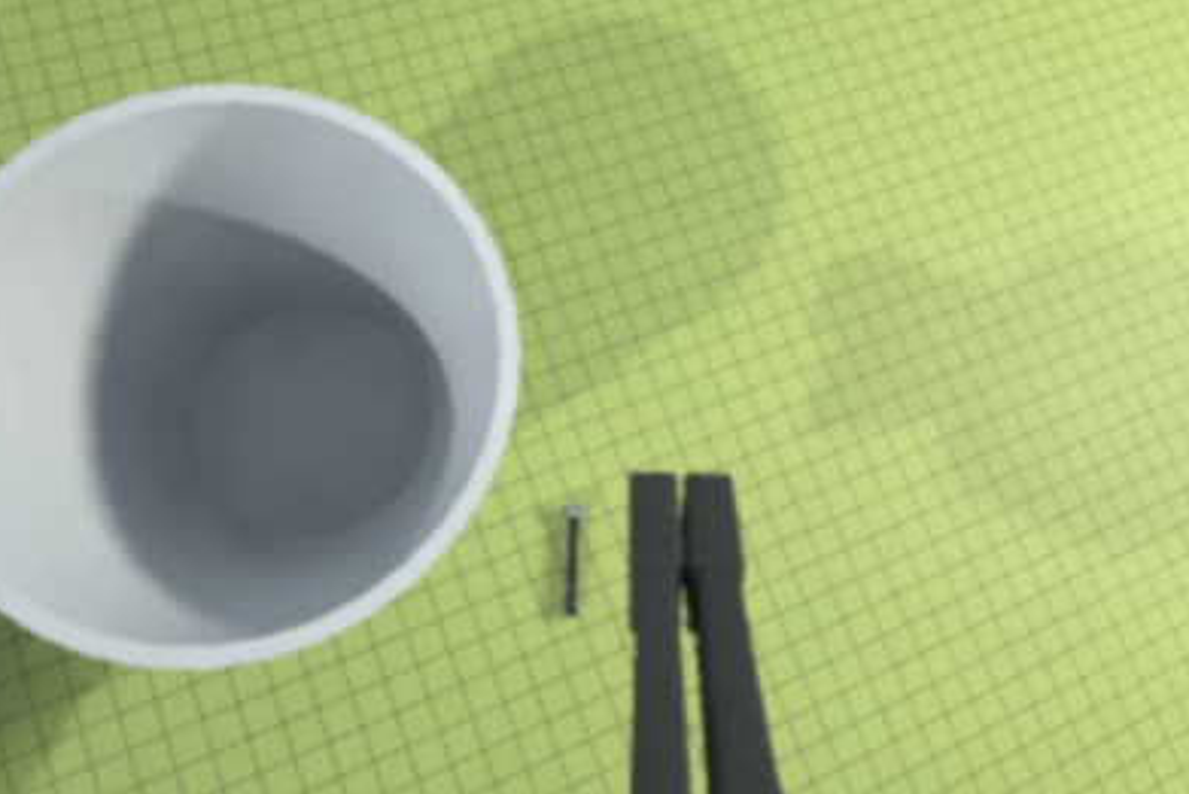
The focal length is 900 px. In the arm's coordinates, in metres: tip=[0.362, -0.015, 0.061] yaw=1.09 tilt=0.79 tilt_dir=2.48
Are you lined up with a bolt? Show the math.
Bolt: pixel (573, 558)
Where the gripper would land if lowered vertically: (603, 511)
Error right in the picture ≈ -0.008 m
Error up in the picture ≈ -0.012 m
Picture right, in the arm's axes = (cos(yaw), sin(yaw)) = (cos(1.09), sin(1.09)) = (0.462, 0.887)
Picture up, in the arm's axes = (-sin(yaw), cos(yaw)) = (-0.887, 0.462)
Move = error right × picture right + error up × picture up = -0.008 × (0.462, 0.887) + (-0.012) × (-0.887, 0.462) = (0.007, -0.013) m
New position = tip + move = (0.362, -0.015) + (0.007, -0.013) = (0.369, -0.028) m
Length of the move = √(0.007² + (-0.013)²) = 0.015 m
Lined up (within 0.02 m)? 0.015 < 0.02, so yes
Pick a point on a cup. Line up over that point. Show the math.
Cup: pixel (205, 375)
Where the gripper would land if lowered vertically: (603, 511)
Error right in the picture ≈ -0.102 m
Error up in the picture ≈ 0.033 m
Picture right, in the arm's axes = (cos(yaw), sin(yaw)) = (cos(1.09), sin(1.09)) = (0.462, 0.887)
Picture up, in the arm's axes = (-sin(yaw), cos(yaw)) = (-0.887, 0.462)
Move = error right × picture right + error up × picture up = -0.102 × (0.462, 0.887) + 0.033 × (-0.887, 0.462) = (-0.076, -0.075) m
New position = tip + move = (0.362, -0.015) + (-0.076, -0.075) = (0.286, -0.090) m
Length of the move = √((-0.076)² + (-0.075)²) = 0.107 m
Already lined up (within 0.02 m)? 0.107 ≥ 0.02, so no
